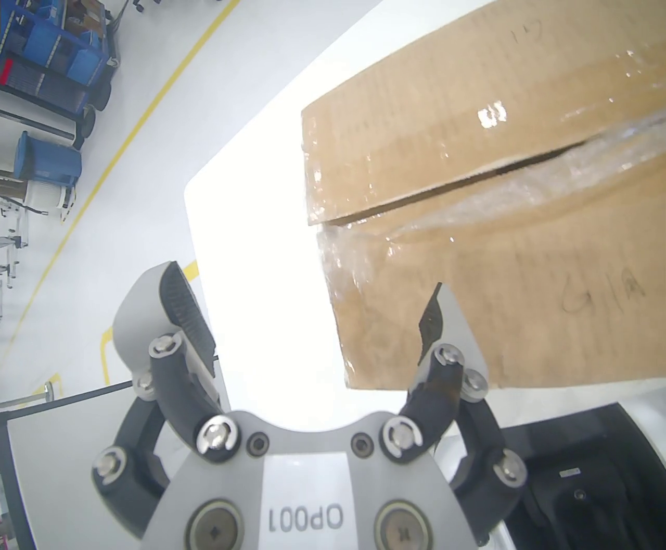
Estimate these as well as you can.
[INFO] depth offset point (167, 70) relative to point (276, 20): 0.53 m.
[INFO] point (218, 154) depth (from camera): 0.51 m.
[INFO] viewer distance to point (105, 216): 2.21 m.
[INFO] depth of point (272, 365): 0.43 m.
[INFO] point (514, 287) depth estimate: 0.12 m.
